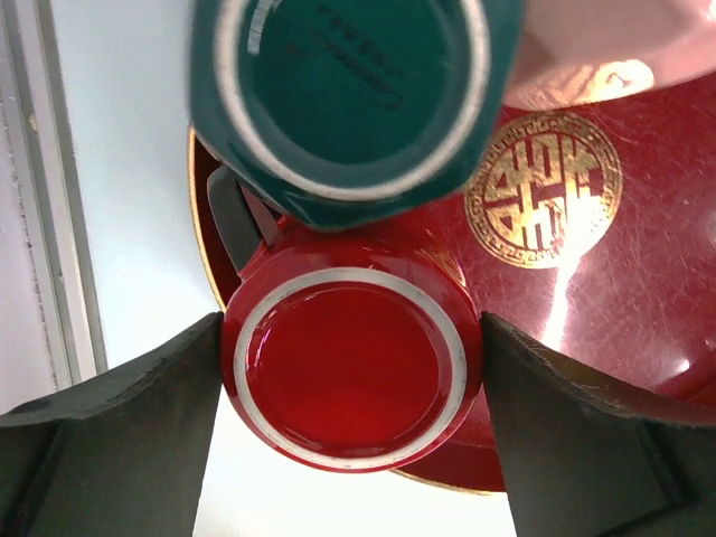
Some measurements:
Suppose the gripper doesn't move. Would the red plate at pixel <580, 229> need to move left to come in line with it? Write 1 for yes and 0 for no. -> 1
Compared with the dark teal mug, is the red plate at pixel <580, 229> closer to the camera or farther from it? -> farther
When the dark teal mug is moved to the red plate at pixel <580, 229>, does it go right or left in the photo? -> right
